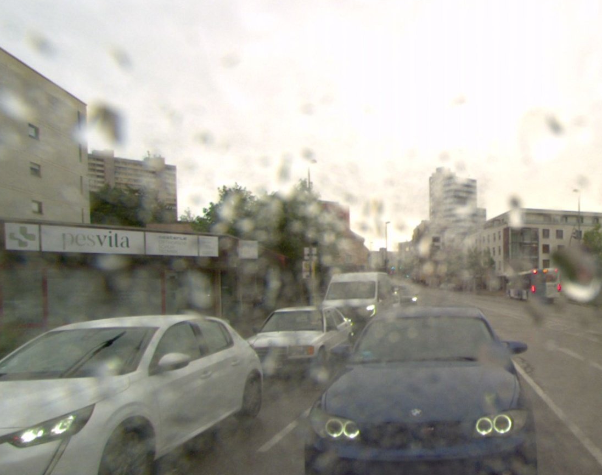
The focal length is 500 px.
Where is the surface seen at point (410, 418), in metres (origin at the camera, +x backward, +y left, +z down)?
(-3.34, -0.76, 1.27)

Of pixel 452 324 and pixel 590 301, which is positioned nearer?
pixel 452 324

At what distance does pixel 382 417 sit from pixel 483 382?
44.0 inches

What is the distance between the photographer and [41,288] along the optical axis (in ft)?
64.4

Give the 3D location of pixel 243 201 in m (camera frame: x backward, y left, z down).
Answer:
(-48.19, 4.27, -2.98)

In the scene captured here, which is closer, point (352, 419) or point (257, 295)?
point (352, 419)

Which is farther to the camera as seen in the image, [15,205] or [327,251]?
[327,251]

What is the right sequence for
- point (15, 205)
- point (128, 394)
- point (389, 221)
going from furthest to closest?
1. point (389, 221)
2. point (15, 205)
3. point (128, 394)

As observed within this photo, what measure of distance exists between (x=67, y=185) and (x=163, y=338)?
45544 millimetres

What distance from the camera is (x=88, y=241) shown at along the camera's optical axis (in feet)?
63.3

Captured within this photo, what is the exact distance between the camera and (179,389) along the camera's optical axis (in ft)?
17.4

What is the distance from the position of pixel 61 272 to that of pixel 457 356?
58.2 ft

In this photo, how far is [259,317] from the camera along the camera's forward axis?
100 feet

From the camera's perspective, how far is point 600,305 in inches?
1195

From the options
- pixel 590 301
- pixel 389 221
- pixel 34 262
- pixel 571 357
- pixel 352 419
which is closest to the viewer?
pixel 352 419

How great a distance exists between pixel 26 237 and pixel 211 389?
47.1 ft

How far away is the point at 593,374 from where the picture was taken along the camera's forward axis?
822 cm

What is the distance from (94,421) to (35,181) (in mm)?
43186

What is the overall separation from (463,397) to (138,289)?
63.0 ft

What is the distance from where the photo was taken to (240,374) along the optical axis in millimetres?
6536

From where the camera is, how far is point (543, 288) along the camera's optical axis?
4016 centimetres

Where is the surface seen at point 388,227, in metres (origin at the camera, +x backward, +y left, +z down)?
(-65.02, -11.71, -1.27)

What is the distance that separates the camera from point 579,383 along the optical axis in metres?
7.60
